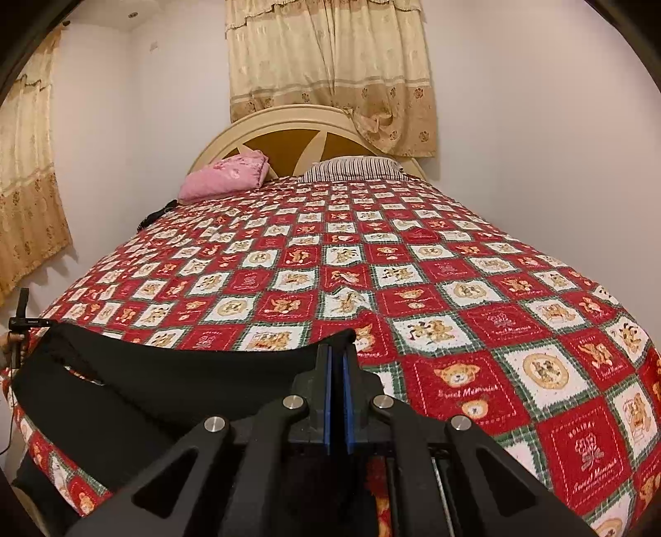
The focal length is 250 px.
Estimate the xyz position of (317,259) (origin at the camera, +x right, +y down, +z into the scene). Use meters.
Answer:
(-0.029, -0.049, 0.497)

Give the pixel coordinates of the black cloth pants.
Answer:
(165, 384)

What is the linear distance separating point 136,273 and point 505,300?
0.83 m

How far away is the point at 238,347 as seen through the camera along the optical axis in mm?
286

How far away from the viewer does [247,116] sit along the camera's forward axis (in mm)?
1464

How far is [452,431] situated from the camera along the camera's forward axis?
63 mm

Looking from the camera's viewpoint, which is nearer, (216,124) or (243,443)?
(243,443)

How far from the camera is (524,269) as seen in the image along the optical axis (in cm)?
36.7

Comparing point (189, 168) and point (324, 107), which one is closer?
point (324, 107)

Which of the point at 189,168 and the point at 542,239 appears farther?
the point at 189,168

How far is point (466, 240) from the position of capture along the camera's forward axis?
1.734 ft

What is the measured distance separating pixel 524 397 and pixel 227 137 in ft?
6.68

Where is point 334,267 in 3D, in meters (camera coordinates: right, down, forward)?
(0.003, -0.030, 0.463)

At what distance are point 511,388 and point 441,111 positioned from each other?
188.3 centimetres

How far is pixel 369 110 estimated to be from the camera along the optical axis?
1440mm

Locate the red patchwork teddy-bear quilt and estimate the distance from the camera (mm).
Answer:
[413, 264], 441 mm

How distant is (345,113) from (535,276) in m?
1.61

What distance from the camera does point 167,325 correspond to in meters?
0.34

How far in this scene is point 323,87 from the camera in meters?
1.39
